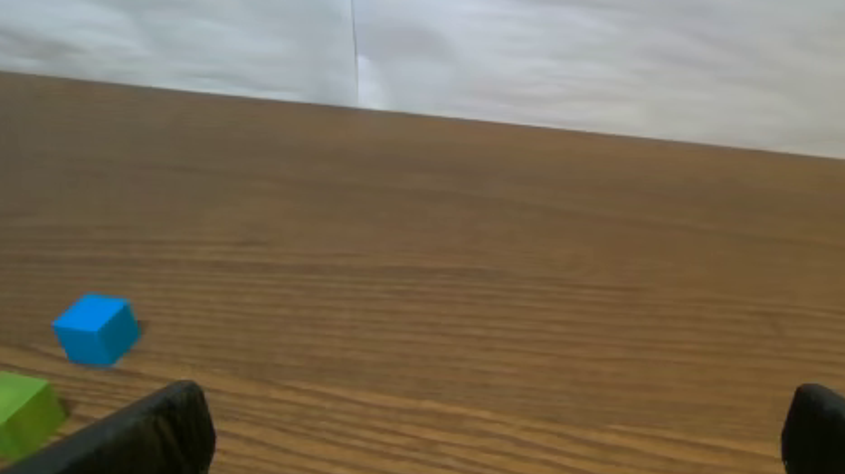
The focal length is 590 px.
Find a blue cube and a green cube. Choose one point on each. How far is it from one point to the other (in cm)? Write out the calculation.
Blue cube: at (96, 330), depth ≈ 31.2 cm
Green cube: at (6, 413), depth ≈ 26.0 cm
Difference in the image plane ≈ 2.8 cm
Depth difference = 31.2 - 26.0 = 5.2 cm
Distance = sqrt(difference in the image plane^2 + depth difference^2) = sqrt(2.8^2 + 5.2^2) = 5.9 cm
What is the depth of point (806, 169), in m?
0.58
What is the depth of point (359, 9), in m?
0.59
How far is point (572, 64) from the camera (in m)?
0.59
